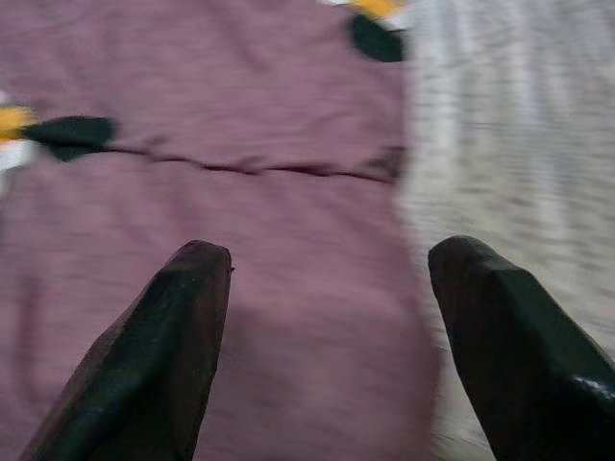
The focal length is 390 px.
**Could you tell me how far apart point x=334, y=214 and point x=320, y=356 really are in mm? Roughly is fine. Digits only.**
69

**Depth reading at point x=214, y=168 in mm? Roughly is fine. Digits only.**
199

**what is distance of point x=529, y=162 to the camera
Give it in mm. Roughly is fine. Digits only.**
246

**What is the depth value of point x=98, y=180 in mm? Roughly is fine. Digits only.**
183

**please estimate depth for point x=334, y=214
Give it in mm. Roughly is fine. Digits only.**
197

